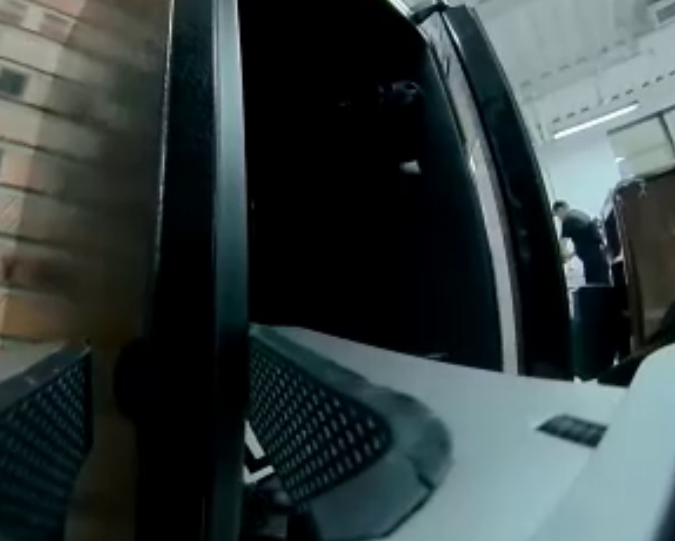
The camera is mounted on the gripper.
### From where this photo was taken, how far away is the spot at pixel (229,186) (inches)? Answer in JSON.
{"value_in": 4.4}

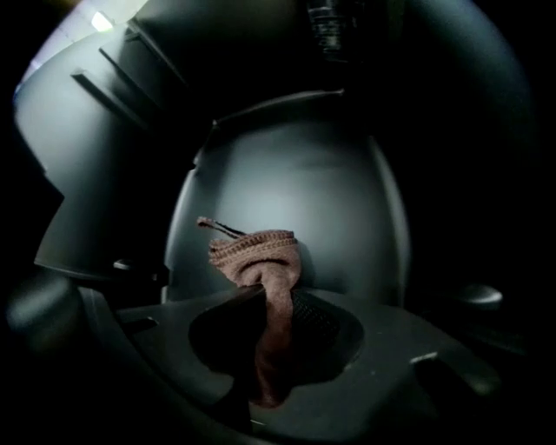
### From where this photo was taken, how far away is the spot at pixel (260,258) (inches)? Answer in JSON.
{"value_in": 3.9}

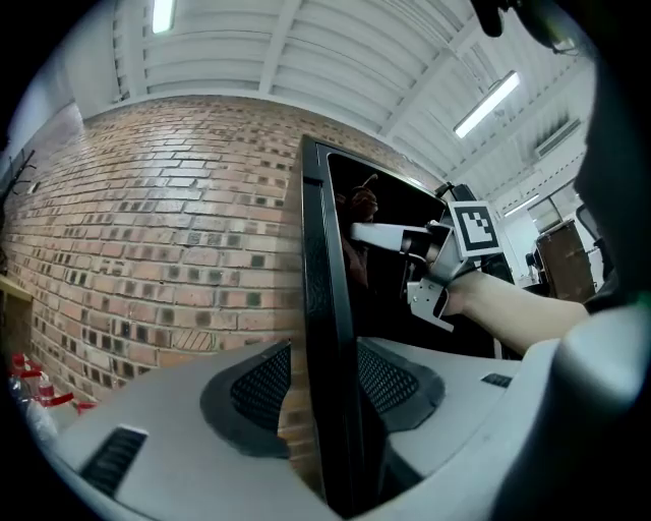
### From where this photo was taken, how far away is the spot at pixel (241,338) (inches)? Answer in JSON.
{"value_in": 14.0}

